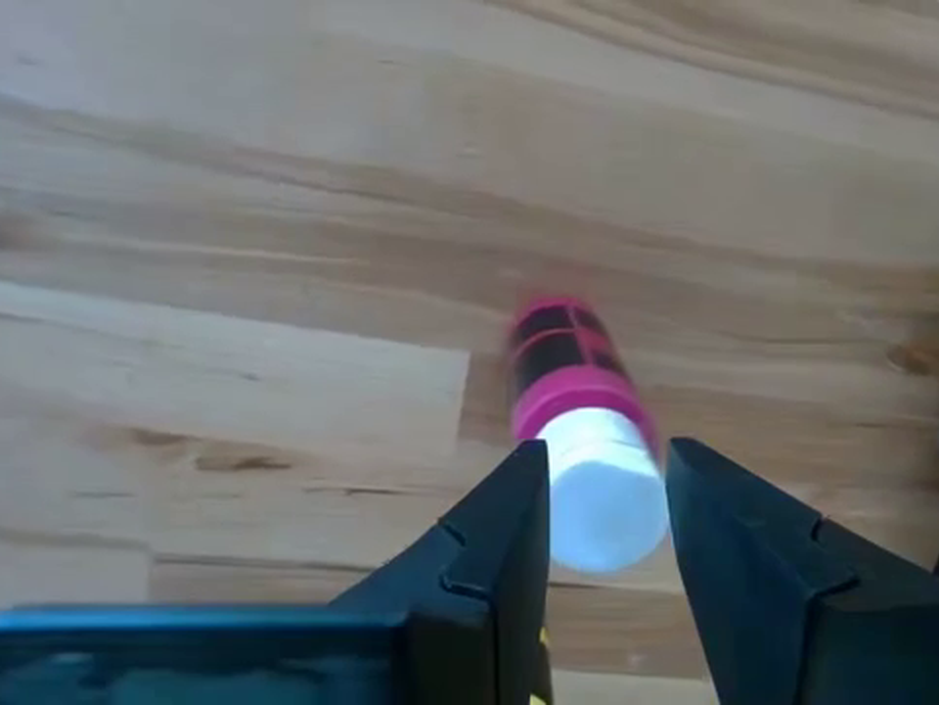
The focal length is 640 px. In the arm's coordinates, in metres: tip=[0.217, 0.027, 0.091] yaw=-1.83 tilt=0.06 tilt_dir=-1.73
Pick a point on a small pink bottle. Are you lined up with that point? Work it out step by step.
Small pink bottle: at (578, 410)
Going straight down, the gripper lands at: (602, 398)
Error right in the picture ≈ -0.004 m
Error up in the picture ≈ -0.004 m
Picture right, in the arm's axes = (cos(yaw), sin(yaw)) = (cos(-1.83), sin(-1.83)) = (-0.256, -0.967)
Picture up, in the arm's axes = (-sin(yaw), cos(yaw)) = (0.967, -0.256)
Move = error right × picture right + error up × picture up = -0.004 × (-0.256, -0.967) + (-0.004) × (0.967, -0.256) = (-0.003, 0.005) m
Goal = tip + move = (0.217, 0.027) + (-0.003, 0.005) = (0.214, 0.032) m
Length of the move = √((-0.003)² + 0.005²) = 0.006 m
Lined up (within 0.02 m)? 0.006 < 0.02, so yes
